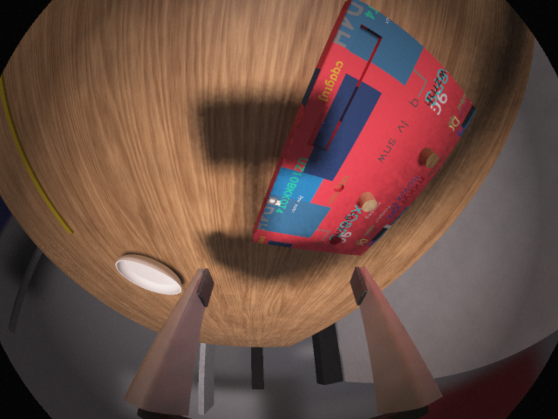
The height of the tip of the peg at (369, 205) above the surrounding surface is 0.3 inches.
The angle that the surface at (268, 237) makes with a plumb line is 90°.
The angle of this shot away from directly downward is 45°.
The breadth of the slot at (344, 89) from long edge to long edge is 0.4 inches.
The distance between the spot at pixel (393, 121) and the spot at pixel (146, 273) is 11.6 inches.
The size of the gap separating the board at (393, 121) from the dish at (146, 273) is 4.6 inches.
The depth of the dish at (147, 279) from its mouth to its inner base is 0.5 inches.
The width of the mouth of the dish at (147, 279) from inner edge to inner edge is 3.5 inches.
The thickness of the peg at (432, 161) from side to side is 0.4 inches.
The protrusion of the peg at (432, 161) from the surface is 0.3 inches.
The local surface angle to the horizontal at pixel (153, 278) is 1°.
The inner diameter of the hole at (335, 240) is 0.4 inches.
